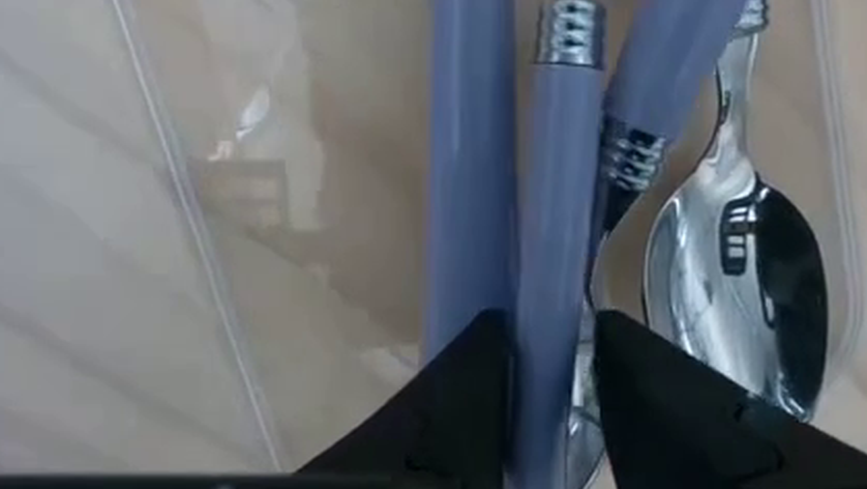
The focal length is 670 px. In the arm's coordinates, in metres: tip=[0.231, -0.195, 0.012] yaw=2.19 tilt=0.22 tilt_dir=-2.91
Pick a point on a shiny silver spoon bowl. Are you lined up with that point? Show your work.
Shiny silver spoon bowl: at (748, 291)
Where the gripper would land: (562, 333)
Gap right in the image ≈ 0.036 m
Gap up in the image ≈ 0.002 m
Image right, in the arm's axes = (cos(yaw), sin(yaw)) = (cos(2.19), sin(2.19)) = (-0.580, 0.814)
Image up, in the arm's axes = (-sin(yaw), cos(yaw)) = (-0.814, -0.580)
Move = gap right × image right + gap up × image up = 0.036 × (-0.580, 0.814) + 0.002 × (-0.814, -0.580) = (-0.023, 0.028) m
Target = tip + move = (0.231, -0.195) + (-0.023, 0.028) = (0.208, -0.167) m
Length of the move = √((-0.023)² + 0.028²) = 0.036 m
Lined up (within 0.02 m)? 0.036 ≥ 0.02, so no
